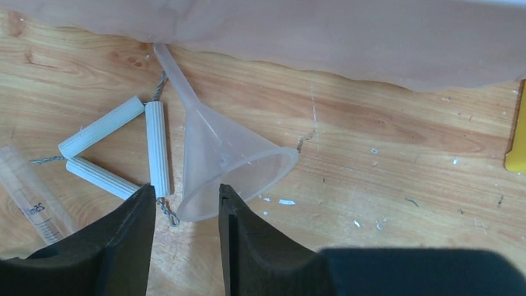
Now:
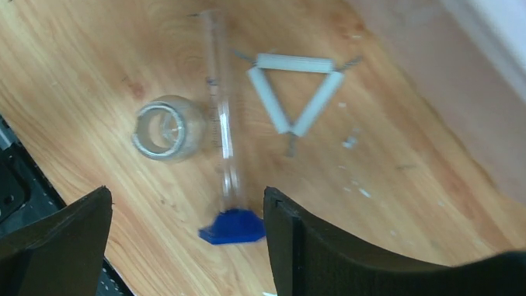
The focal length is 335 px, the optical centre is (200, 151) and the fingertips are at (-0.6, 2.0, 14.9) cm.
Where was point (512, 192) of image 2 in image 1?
[421, 82]
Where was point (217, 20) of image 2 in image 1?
[5, 145]
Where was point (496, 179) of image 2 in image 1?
[396, 81]
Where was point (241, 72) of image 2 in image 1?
[65, 174]
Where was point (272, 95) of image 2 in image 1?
[105, 173]
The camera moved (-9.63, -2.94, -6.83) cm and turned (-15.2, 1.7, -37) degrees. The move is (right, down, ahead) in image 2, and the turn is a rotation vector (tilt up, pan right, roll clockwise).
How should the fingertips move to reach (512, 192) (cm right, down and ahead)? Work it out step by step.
Match in image 1: (421, 82)
Lens distortion: small
With the camera's turn undone = (421, 82) rotated by (15.2, -1.7, 37) degrees = (439, 144)
Disparity in x = 439 − 512 = -73 px
Pixels from centre = 439 − 200 = 239 px
Depth = (focal length × move right − pixels from centre × move ahead) / disparity = (335 × (-9.63) − 239 × (-6.83)) / (-73) = (-3226.05 − (-1632.37)) / (-73) = -1593.68 / (-73) = 21.8 cm
Right of the camera ≈ 20.5 cm
Down from the camera ≈ 2.7 cm
From the fingertips = (right, down, depth) − fingertips = (20.5, 2.7, 21.8) − (-0.6, 2.0, 14.9) = (21.1, 0.7, 6.9) cm
Is that point where the fingertips would close? no
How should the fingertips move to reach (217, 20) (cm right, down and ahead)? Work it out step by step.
Match in image 1: (5, 145)
Lens distortion: small
With the camera's turn undone = (5, 145) rotated by (15.2, -1.7, 37) degrees = (51, -77)
Disparity in x = 51 − 217 = -166 px
Pixels from centre = 51 − 200 = -149 px
Depth = (focal length × move right − pixels from centre × move ahead) / disparity = (335 × (-9.63) − (-149) × (-6.83)) / (-166) = (-3226.05 − 1017.67) / (-166) = -4243.72 / (-166) = 25.6 cm
Right of the camera = (x − centre x) × depth / focal length = (217 − 200) × 25.6 / 335 = 1.3 cm
Down from the camera = (y − centre y) × depth / focal length = (20 − 151) × 25.6 / 335 = -10.0 cm
From the fingertips = (right, down, depth) − fingertips = (1.3, -10.0, 25.6) − (-0.6, 2.0, 14.9) = (1.9, -12.0, 10.7) cm
Is that point where the fingertips would close? no
